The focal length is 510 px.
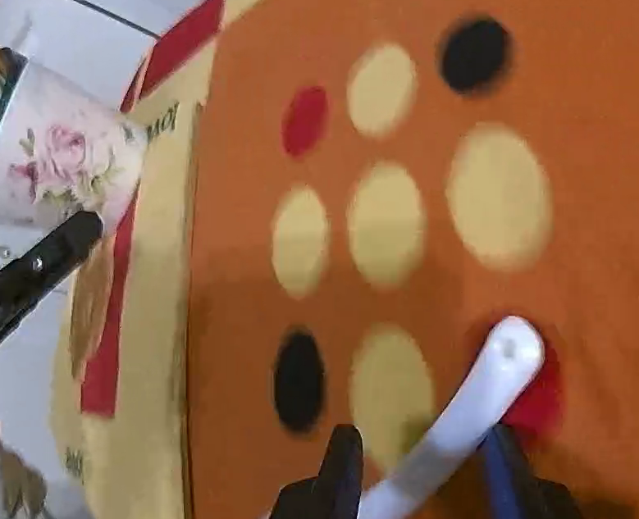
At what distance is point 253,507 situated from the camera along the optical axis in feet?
0.592

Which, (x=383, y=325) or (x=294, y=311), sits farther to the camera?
(x=294, y=311)

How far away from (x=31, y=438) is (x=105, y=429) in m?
0.473

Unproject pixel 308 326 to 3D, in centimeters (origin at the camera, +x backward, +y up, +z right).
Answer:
(-18.0, -2.4, -0.4)

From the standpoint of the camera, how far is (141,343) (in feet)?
0.913

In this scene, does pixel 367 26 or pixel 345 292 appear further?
pixel 367 26

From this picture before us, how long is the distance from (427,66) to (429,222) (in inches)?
2.42

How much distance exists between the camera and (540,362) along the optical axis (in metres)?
0.114

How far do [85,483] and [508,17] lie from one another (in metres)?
0.377

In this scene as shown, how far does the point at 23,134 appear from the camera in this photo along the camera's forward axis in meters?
0.272

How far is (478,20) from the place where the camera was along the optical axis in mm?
160

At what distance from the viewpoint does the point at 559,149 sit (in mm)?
127

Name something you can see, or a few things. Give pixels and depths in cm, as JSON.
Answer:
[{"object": "white ceramic spoon", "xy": [460, 421], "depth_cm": 12.0}]

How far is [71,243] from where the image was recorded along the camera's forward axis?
0.219 metres

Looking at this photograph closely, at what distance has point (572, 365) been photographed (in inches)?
4.31

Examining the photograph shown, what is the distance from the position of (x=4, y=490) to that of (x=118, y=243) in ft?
0.630

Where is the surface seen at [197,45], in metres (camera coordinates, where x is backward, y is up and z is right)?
(-0.341, 0.156, -0.094)

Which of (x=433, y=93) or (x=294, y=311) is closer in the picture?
(x=433, y=93)
